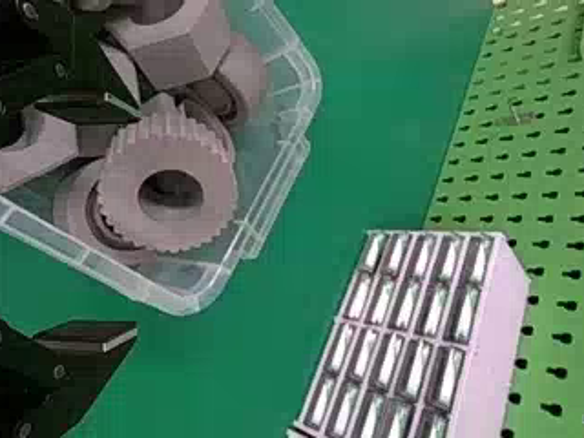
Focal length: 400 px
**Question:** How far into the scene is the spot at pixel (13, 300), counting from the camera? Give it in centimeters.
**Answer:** around 34.5cm

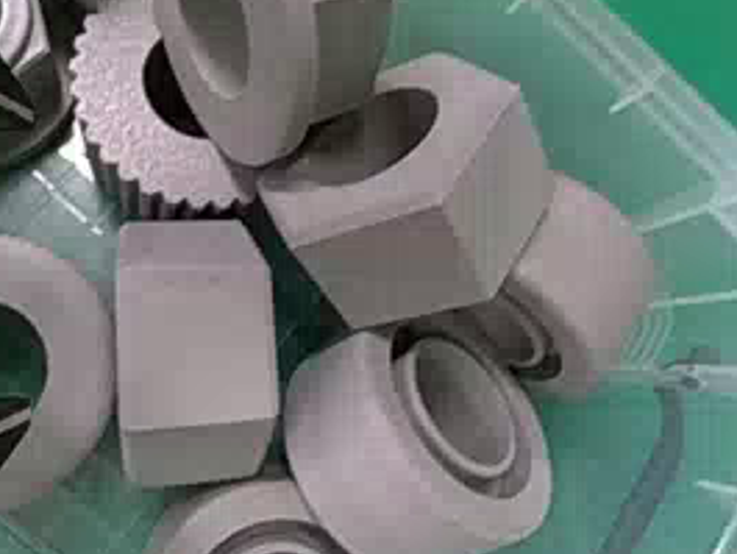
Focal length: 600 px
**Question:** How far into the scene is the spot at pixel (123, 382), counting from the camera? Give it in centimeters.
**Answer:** around 17.5cm

